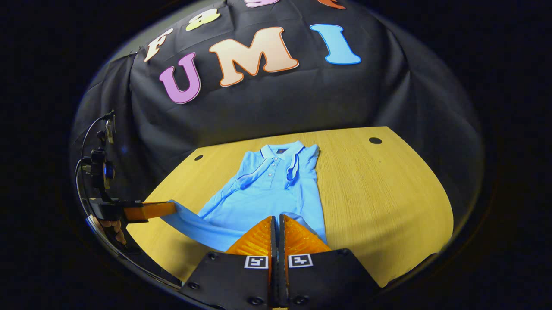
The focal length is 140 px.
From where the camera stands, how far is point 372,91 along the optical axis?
1.469ft

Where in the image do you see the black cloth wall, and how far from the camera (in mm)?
(258, 112), 578 mm

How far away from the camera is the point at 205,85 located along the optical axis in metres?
0.492

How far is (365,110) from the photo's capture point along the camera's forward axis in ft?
1.687

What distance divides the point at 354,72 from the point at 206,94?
2.237 ft

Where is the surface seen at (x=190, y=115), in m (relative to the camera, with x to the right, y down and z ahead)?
(-0.434, -0.246, 0.565)

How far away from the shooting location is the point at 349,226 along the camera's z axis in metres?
0.211

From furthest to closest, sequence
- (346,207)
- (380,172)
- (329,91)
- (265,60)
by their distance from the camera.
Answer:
(329,91), (265,60), (380,172), (346,207)

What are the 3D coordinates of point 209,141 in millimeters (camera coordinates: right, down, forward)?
(-372, -105, 698)

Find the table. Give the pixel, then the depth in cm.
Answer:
(380,193), 24.8 cm

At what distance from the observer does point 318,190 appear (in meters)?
0.307

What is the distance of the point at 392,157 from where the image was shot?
33.3 cm

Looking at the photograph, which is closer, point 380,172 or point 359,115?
point 380,172

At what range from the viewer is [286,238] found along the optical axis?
95 mm

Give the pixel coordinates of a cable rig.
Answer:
(96, 163)

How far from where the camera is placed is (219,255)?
0.061 metres

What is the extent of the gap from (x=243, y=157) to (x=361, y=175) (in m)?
0.409

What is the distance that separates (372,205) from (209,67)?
2.629 ft

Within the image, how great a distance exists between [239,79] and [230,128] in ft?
0.916

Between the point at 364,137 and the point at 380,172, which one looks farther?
the point at 364,137
